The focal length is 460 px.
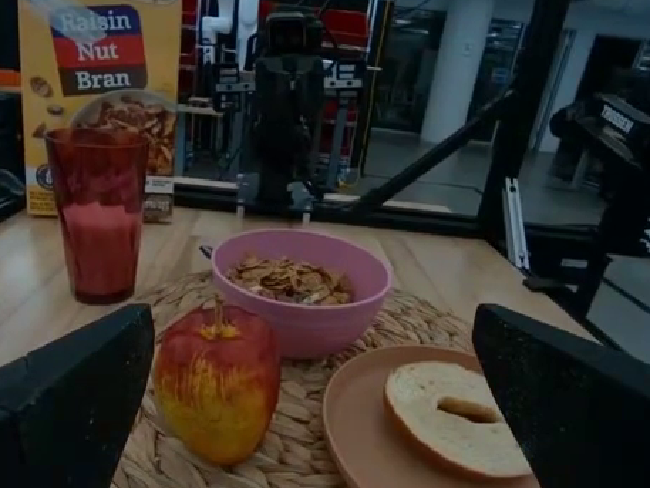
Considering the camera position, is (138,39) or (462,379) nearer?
(462,379)

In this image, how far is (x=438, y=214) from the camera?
2.756ft

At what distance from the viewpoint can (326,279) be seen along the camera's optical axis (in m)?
0.412

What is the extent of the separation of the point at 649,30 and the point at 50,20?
616.3 centimetres

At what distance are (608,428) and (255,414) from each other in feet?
0.666

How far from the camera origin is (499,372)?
102 millimetres

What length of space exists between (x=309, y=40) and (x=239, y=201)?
27.8 centimetres

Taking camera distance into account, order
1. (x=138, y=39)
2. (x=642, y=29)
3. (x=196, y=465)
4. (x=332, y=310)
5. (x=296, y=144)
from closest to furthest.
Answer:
(x=196, y=465) < (x=332, y=310) < (x=138, y=39) < (x=296, y=144) < (x=642, y=29)

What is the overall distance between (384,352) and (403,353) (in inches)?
0.63

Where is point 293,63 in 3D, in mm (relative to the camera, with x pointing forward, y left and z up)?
(543, 38, 213)

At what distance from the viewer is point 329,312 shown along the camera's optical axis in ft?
1.071

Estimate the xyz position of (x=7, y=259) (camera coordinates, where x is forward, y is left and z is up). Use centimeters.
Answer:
(48.8, 36.0, -1.8)

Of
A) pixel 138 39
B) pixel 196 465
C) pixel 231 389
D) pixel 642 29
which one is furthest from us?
pixel 642 29

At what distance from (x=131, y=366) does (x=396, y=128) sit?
5.741 m

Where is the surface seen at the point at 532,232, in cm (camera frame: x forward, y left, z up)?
(82.2, -35.3, 1.9)

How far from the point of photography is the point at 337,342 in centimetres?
35.3

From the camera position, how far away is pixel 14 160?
2.569m

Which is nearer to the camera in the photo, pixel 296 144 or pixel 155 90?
pixel 155 90

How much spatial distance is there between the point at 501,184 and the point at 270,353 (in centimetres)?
62.3

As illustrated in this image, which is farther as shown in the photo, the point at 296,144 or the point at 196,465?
the point at 296,144

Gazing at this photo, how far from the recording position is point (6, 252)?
1.647 feet

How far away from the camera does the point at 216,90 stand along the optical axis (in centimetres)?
56.0

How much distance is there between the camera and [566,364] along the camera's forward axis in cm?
8.2
